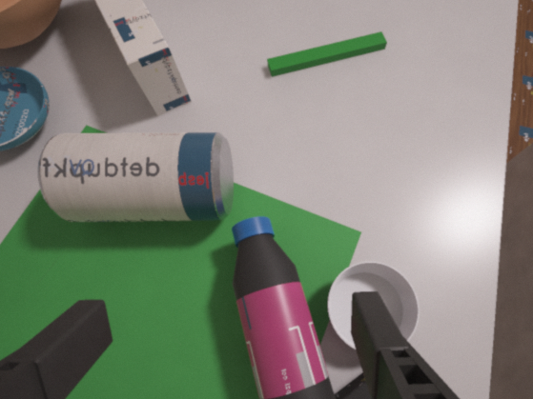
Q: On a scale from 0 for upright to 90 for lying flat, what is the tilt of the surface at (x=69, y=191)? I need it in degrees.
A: about 47 degrees
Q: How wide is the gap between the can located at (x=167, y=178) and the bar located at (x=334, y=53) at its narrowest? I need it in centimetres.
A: about 10.2 centimetres
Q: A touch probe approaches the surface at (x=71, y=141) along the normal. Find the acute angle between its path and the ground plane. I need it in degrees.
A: about 65 degrees
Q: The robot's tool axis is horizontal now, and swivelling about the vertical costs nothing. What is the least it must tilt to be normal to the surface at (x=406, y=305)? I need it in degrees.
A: about 10 degrees
